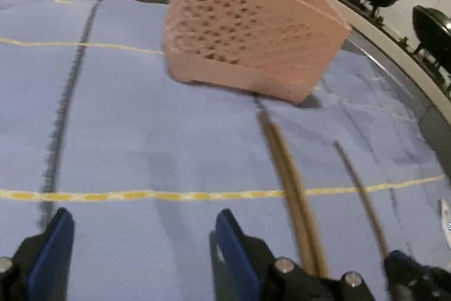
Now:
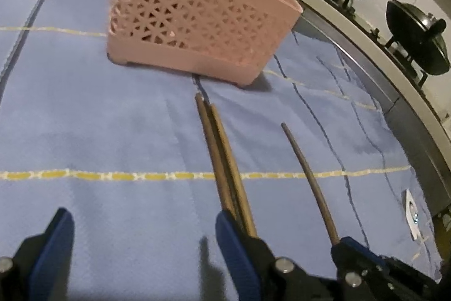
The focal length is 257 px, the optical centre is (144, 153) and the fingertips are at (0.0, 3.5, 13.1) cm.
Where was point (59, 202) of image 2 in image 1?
[140, 224]
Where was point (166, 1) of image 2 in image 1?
[230, 20]
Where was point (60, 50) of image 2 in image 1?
[121, 67]
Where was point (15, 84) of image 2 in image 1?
[81, 101]
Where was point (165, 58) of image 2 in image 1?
[227, 76]
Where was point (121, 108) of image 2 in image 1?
[190, 127]
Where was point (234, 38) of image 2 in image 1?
[289, 56]
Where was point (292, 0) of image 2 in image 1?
[338, 17]
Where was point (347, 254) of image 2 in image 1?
[396, 266]
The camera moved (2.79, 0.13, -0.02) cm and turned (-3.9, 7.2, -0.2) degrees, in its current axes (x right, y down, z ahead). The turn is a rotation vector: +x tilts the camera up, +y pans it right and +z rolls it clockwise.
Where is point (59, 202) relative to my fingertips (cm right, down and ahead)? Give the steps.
In image 1: (140, 224)
Lens distortion: too large to triangulate
Estimated depth ≈ 13.1 cm
Right of the camera ≈ -4.6 cm
Down from the camera ≈ 2.6 cm
From the fingertips = (right, down, depth) - fingertips = (-4.6, 2.6, 13.1) - (0.0, 3.5, 13.1) = (-4.6, -0.9, 0.0) cm
Between the fingers? maybe
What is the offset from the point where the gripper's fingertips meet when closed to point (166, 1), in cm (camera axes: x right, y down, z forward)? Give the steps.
In image 1: (230, 20)
Lens distortion: too large to triangulate
Estimated depth ≈ 16.6 cm
Right of the camera ≈ 1.7 cm
Down from the camera ≈ -11.2 cm
From the fingertips = (right, down, depth) - fingertips = (1.7, -11.2, 16.6) - (0.0, 3.5, 13.1) = (1.7, -14.7, 3.5) cm
Between the fingers? no
